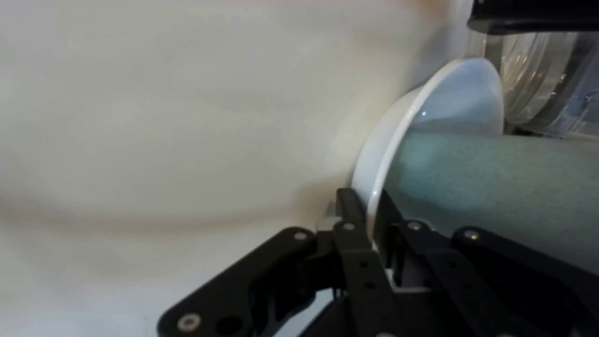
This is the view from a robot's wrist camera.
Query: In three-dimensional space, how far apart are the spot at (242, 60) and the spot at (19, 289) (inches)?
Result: Looks like 4 inches.
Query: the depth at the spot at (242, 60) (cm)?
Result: The spot at (242, 60) sits about 12 centimeters away.
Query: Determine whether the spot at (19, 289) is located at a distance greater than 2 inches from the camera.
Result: Yes
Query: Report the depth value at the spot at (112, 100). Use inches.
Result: Its depth is about 4 inches.
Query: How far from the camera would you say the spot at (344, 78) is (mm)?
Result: That's 156 millimeters.
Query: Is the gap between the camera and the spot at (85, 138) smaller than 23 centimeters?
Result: Yes
